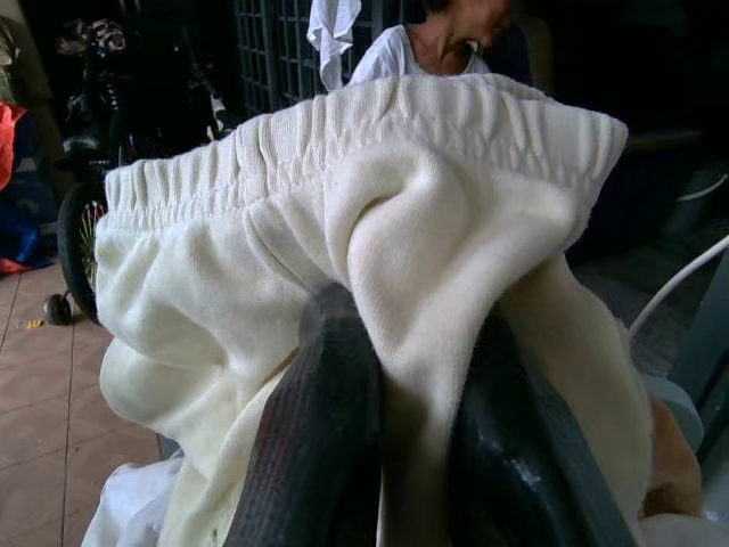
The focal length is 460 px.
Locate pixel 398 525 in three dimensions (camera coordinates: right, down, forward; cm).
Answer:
(0.5, 3.7, 6.5)

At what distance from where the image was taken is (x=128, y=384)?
13.2 centimetres

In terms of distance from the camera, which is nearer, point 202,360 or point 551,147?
point 551,147

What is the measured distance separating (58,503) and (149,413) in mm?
1076

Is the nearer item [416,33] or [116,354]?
[116,354]

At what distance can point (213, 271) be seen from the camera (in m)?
0.098

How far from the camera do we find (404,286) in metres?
0.067

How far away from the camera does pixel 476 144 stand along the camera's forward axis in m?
0.078

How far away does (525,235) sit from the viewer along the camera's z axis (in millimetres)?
72

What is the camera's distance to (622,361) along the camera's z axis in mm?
95

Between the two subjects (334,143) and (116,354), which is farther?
(116,354)

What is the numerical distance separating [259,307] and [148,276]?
0.028 m

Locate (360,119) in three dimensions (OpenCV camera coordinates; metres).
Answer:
(-0.001, -0.026, 0.082)

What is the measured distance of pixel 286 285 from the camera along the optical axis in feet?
0.303

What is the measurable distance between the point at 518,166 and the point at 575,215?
0.012 metres

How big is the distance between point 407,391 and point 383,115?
0.154ft

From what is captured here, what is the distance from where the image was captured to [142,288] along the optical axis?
0.106 m

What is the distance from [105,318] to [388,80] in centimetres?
8.9

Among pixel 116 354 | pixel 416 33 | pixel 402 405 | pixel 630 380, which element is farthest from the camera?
pixel 416 33

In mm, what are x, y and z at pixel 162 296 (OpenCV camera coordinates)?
(-45, 7, 103)

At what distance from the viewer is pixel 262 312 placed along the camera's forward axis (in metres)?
0.097

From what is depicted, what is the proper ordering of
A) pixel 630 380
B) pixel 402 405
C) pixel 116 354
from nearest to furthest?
pixel 402 405
pixel 630 380
pixel 116 354
